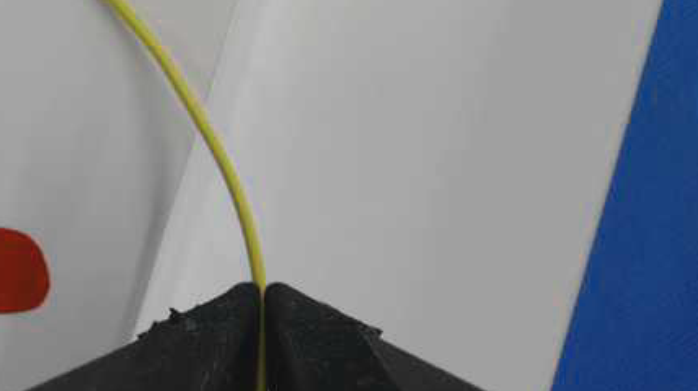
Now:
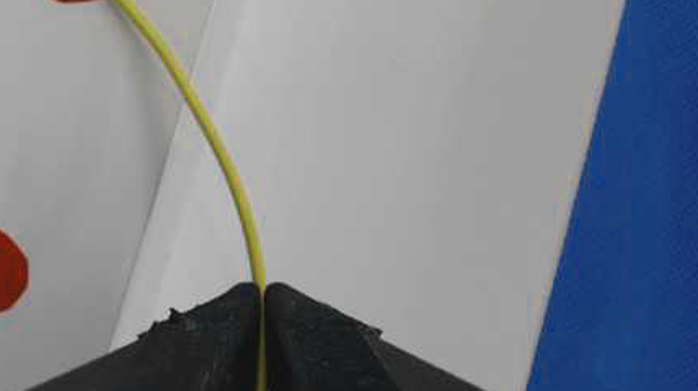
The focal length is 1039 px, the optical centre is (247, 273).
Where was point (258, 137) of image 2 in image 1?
out of view
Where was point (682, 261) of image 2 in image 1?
out of view
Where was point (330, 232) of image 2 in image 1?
out of view
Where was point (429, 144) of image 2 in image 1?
out of view
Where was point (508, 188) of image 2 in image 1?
out of view
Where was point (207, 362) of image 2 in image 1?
on the gripper
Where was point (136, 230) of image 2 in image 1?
out of view
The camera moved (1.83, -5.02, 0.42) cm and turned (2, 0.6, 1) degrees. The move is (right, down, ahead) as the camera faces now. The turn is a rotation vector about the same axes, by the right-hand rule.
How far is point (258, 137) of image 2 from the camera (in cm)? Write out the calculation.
Match in image 1: out of view, so can't triangulate
Depth ≈ 21.1 cm
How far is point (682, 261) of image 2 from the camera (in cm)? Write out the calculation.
Match in image 1: out of view, so can't triangulate
Depth ≈ 22.7 cm
